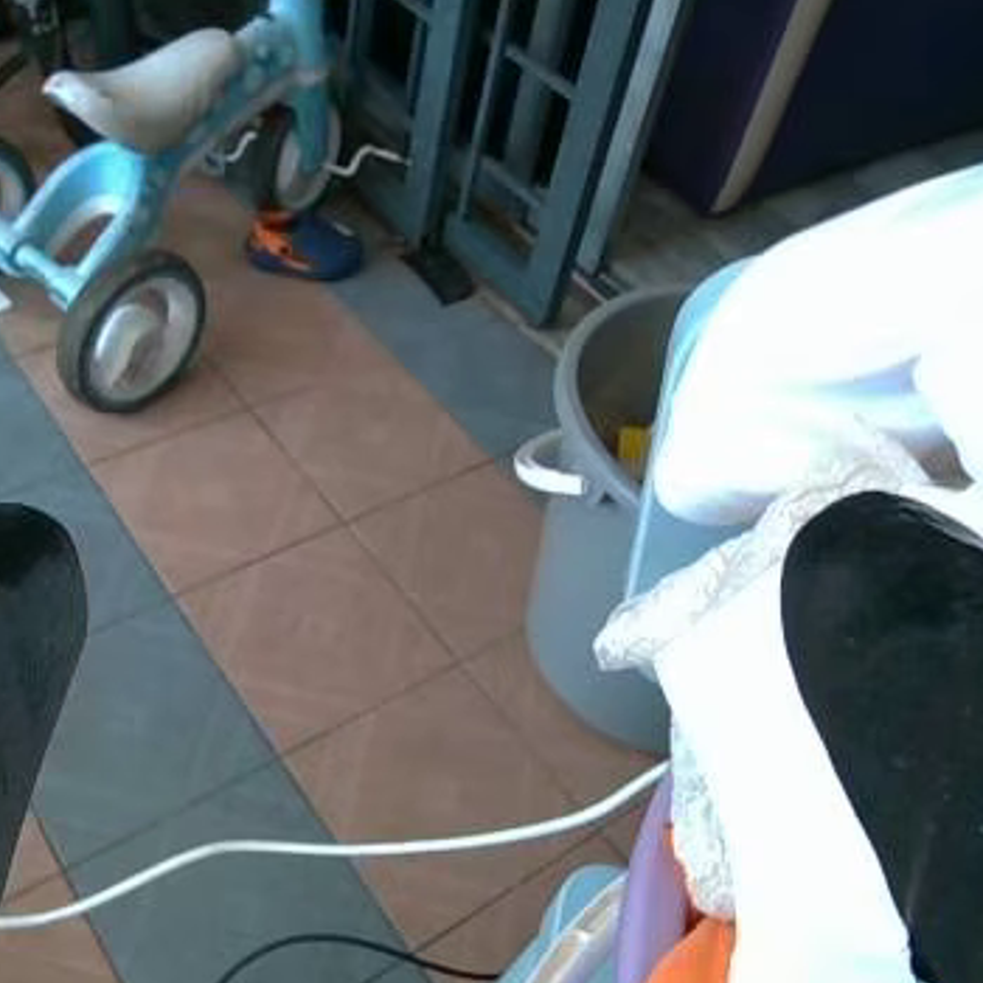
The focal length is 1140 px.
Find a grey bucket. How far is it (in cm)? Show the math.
Position in the image: (613, 363)
Endpoints: (586, 720), (602, 308)
Apparent span = sqrt((602 - 586)**2 + (720 - 308)**2) = 412 px
Physical span ~ 34.7 cm
Distance from the camera = focal length * physical span / apparent span = 1140 * 34.7 / 412 = 96.0 cm
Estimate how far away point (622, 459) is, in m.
0.971
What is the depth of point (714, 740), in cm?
23.5
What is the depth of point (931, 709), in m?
0.080
